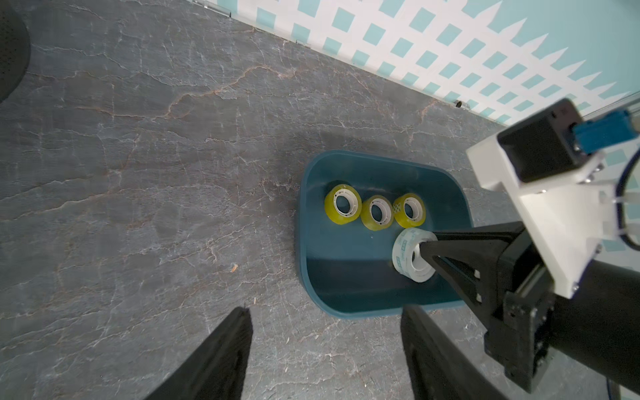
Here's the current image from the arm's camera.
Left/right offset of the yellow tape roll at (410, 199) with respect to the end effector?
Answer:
Right by 13.6 cm.
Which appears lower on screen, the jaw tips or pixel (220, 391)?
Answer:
Pixel (220, 391).
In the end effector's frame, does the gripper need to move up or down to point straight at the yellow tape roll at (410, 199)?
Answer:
Down.
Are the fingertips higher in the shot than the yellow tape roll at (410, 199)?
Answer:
No.
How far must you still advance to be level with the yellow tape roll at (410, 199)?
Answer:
Around 24.3 cm.
